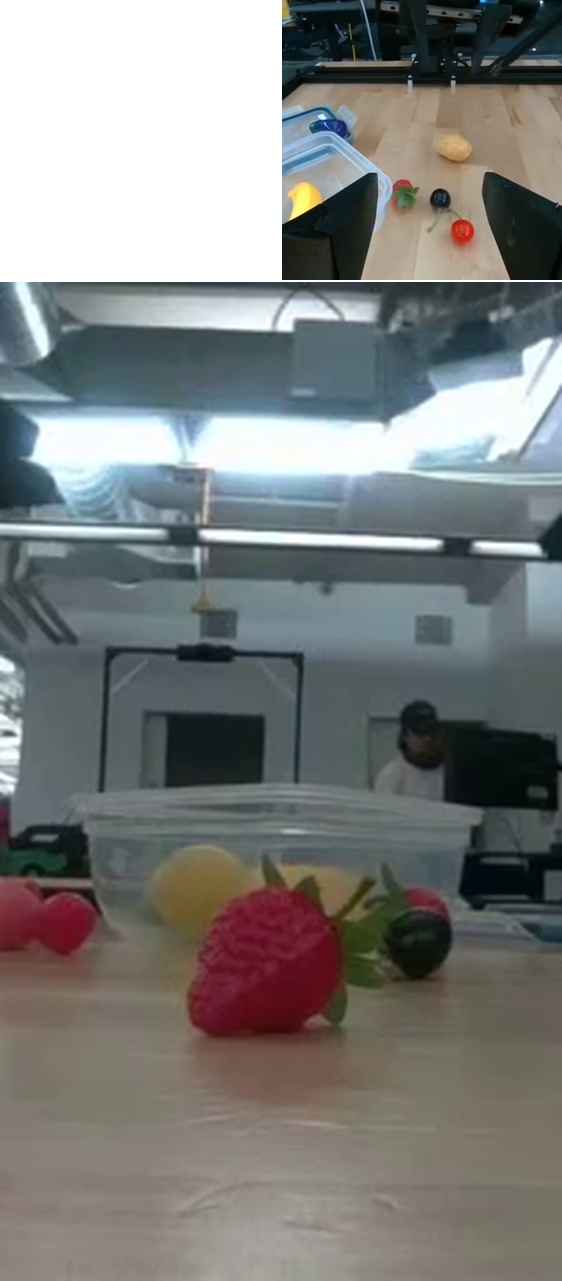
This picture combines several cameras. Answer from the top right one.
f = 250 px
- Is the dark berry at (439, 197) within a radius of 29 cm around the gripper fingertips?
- Yes.
